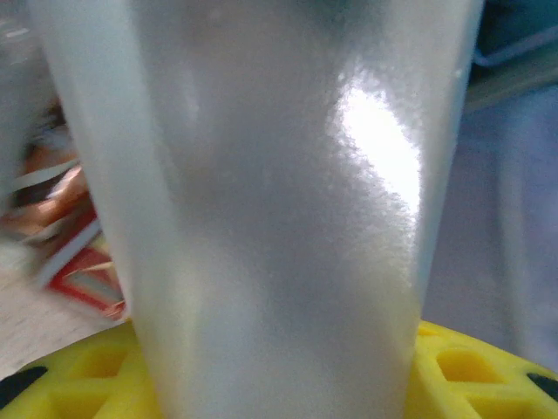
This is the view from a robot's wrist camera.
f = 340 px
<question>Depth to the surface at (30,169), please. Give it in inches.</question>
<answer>It's roughly 9.2 in from the lens.</answer>
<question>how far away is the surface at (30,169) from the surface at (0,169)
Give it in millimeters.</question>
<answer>About 22 mm.</answer>
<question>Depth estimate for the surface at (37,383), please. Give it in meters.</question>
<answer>Roughly 0.059 m from the viewpoint.</answer>
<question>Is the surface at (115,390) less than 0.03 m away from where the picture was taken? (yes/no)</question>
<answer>no</answer>
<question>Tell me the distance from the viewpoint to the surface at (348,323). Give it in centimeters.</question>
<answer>It's roughly 6.1 cm from the lens.</answer>
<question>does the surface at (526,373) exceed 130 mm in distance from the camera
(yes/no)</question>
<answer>no</answer>
